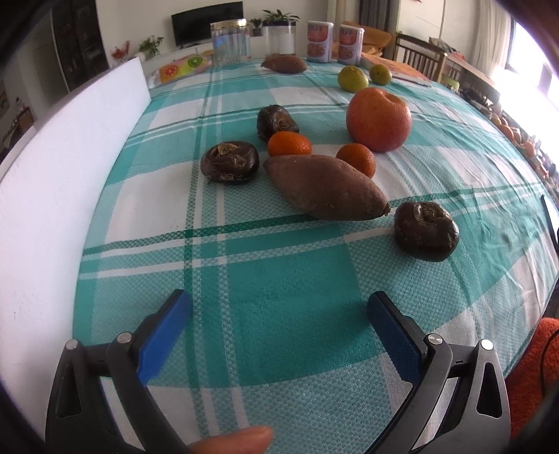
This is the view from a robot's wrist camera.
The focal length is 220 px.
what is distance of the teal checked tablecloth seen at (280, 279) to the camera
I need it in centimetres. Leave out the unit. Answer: 11.7
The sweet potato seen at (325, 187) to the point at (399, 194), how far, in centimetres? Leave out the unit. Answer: 7.9
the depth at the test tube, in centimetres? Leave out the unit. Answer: not found
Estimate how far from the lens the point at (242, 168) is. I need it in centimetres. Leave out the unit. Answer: 14.6
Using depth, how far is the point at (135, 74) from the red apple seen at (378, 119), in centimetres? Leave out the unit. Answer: 33.2
